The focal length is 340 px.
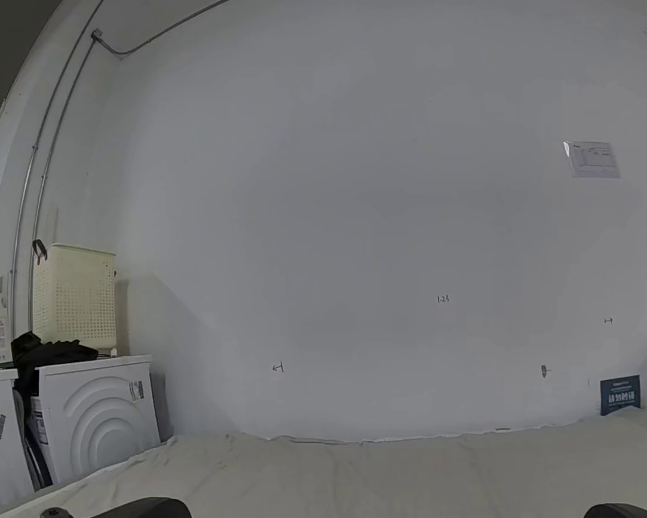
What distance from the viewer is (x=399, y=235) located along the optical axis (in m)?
1.21

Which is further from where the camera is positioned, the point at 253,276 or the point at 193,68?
the point at 193,68

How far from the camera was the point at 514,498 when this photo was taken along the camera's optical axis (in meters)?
0.45

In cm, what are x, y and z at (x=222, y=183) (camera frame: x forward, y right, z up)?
(153.6, -46.6, 35.5)

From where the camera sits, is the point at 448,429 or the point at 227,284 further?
the point at 227,284

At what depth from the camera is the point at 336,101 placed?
4.656 feet

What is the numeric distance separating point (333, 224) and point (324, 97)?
607 millimetres

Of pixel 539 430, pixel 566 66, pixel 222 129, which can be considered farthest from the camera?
pixel 222 129

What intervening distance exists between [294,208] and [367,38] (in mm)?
920

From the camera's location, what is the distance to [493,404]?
975 mm

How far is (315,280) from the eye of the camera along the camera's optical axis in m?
1.29

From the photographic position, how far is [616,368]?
0.84 m

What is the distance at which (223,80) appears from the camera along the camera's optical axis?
66.80 inches

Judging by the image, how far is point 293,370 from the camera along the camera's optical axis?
1.25 meters

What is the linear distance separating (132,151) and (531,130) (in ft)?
6.85

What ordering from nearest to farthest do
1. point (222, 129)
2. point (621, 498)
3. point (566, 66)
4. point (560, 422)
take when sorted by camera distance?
point (621, 498) < point (560, 422) < point (566, 66) < point (222, 129)

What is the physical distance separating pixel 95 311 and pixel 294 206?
3.461 ft

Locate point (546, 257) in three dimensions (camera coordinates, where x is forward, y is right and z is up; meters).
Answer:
(1.023, 0.771, 0.039)

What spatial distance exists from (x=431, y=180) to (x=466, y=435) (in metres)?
0.91

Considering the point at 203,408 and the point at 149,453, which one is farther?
the point at 203,408

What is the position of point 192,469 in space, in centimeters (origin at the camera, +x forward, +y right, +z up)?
(80.8, -40.4, -56.8)

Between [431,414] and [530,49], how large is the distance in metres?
1.64

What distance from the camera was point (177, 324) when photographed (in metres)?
1.50
